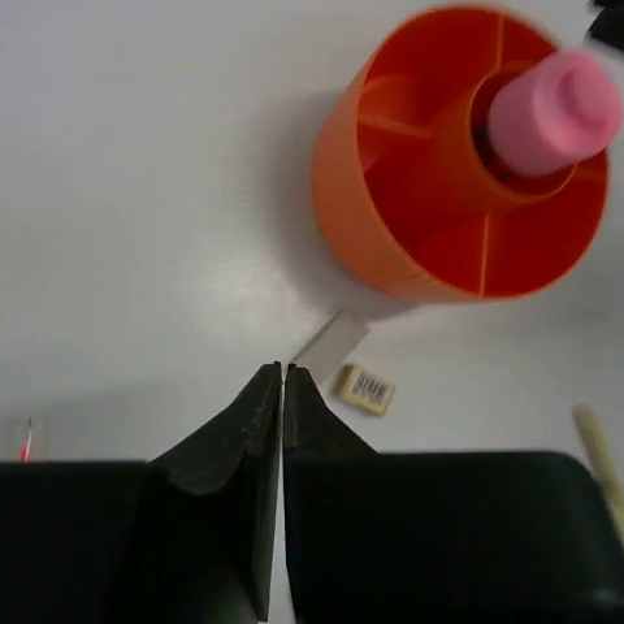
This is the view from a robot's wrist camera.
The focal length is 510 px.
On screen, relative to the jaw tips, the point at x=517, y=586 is lower.
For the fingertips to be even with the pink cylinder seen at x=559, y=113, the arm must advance 0.10m.
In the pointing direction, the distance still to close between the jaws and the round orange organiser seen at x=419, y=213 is 0.13m.
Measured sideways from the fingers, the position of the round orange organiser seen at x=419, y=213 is 0.07m right.
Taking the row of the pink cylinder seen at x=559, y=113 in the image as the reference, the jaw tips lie below it.
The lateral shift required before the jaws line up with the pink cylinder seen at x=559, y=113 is 0.10m right.
